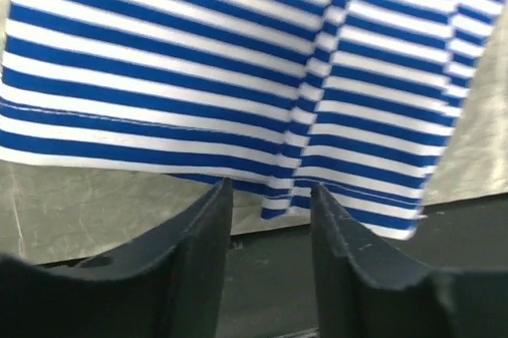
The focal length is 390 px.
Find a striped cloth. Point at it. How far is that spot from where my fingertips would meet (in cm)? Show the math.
Where the fingertips would meet: at (271, 191), depth: about 14.9 cm
Striped cloth: at (280, 47), depth: about 15.7 cm
Ahead = object depth - fingertip depth = 15.7 - 14.9 = 0.8 cm
Right of the fingertips: about 0.3 cm
Down from the fingertips: about -5.7 cm
Distance = sqrt(ahead^2 + right^2 + down^2) = sqrt(0.8^2 + 0.3^2 + (-5.7)^2) = 5.8 cm
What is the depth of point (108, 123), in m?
0.144
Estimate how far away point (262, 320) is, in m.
0.206
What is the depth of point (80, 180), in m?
0.154
